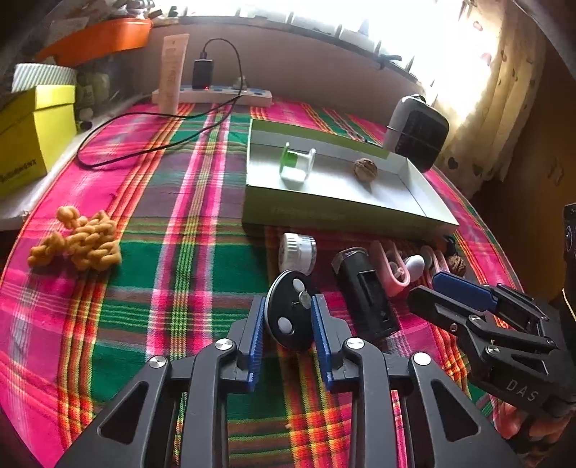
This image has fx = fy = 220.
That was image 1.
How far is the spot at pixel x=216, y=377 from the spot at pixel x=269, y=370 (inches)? Approx. 2 inches
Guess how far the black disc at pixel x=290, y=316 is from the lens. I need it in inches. Approx. 4 inches
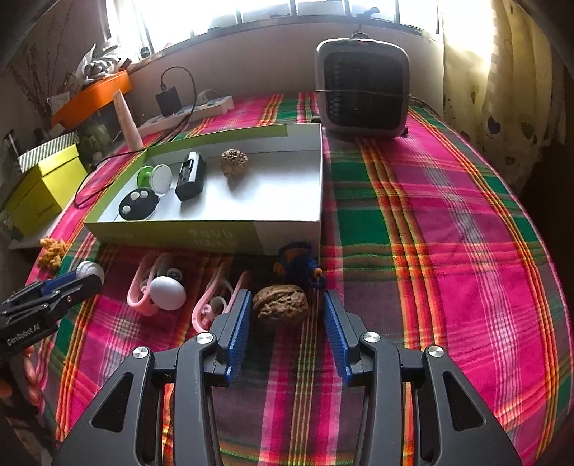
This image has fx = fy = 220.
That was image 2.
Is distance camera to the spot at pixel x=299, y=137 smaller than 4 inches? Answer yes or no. No
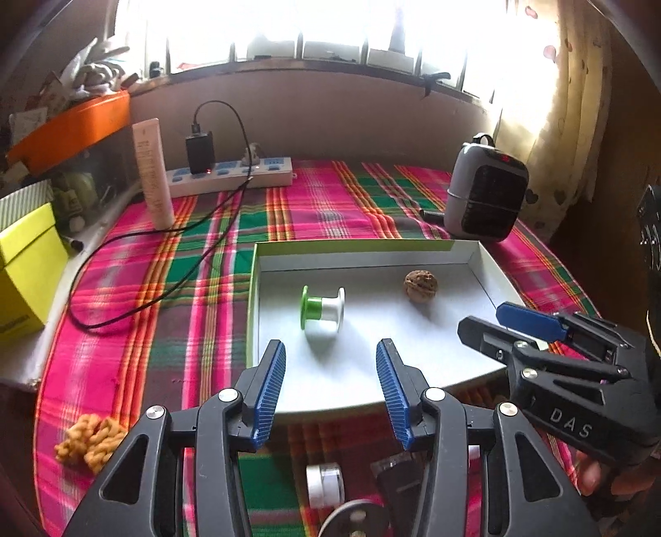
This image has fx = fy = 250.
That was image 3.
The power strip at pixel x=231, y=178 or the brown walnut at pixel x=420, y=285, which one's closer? The brown walnut
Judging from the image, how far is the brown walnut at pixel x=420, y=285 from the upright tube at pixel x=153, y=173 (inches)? Approx. 12 inches
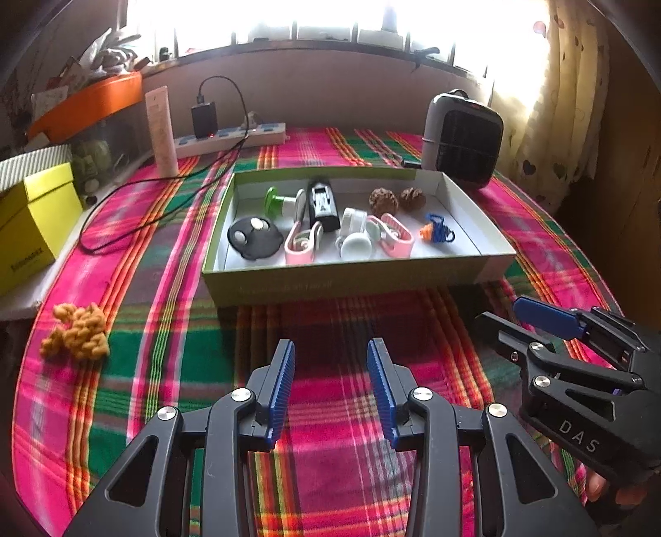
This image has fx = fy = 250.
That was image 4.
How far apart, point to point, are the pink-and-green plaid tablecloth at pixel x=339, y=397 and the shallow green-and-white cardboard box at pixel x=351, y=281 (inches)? Approx. 3 inches
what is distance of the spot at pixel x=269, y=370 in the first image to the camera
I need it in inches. Approx. 4 inches
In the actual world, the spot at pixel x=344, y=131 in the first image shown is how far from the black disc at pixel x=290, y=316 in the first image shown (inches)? Approx. 16 inches
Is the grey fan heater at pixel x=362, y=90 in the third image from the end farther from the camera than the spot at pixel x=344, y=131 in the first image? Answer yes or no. No
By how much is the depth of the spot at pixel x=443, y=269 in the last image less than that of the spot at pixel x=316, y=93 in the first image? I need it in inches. 14 inches
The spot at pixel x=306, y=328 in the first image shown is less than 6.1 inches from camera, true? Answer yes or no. Yes
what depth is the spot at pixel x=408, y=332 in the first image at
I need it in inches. Approx. 6 inches
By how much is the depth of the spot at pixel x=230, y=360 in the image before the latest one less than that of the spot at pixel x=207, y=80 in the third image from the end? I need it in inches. 11 inches
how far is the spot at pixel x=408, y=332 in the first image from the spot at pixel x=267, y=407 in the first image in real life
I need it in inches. Approx. 4 inches
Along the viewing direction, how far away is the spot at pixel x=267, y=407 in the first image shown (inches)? Approx. 4 inches
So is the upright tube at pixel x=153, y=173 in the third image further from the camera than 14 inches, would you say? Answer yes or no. No
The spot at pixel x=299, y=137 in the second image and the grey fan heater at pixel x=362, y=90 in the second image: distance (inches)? Approx. 4 inches
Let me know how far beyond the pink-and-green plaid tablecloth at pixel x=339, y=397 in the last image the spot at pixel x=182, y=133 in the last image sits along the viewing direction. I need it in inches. Approx. 13 inches
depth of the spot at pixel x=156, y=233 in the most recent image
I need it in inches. Approx. 9 inches
